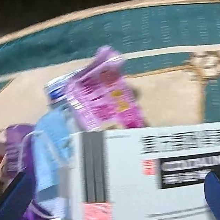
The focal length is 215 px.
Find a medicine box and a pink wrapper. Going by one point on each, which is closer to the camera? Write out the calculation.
Medicine box: at (156, 177), depth ~ 13.0 cm
Pink wrapper: at (104, 96), depth ~ 17.0 cm
Compare the depths: 13.0 < 17.0
Answer: medicine box
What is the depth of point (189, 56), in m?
0.183
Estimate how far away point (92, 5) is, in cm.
52.1
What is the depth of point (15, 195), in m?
0.088
